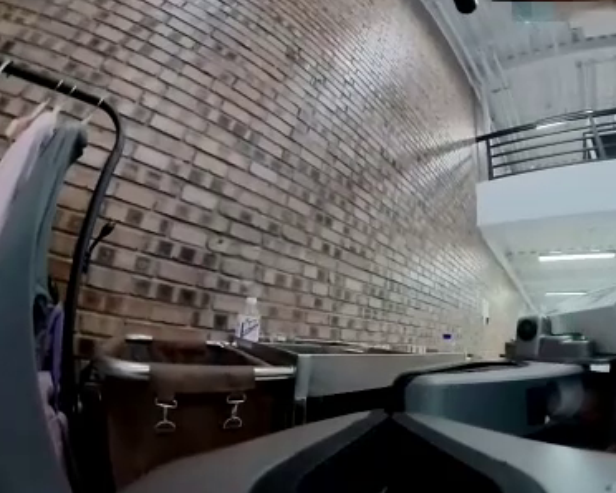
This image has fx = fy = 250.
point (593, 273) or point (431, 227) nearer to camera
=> point (431, 227)
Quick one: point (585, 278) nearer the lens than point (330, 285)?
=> no
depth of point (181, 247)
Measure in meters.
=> ~0.8 m
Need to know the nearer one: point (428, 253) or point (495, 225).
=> point (428, 253)
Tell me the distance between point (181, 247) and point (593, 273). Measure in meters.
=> ~5.5 m
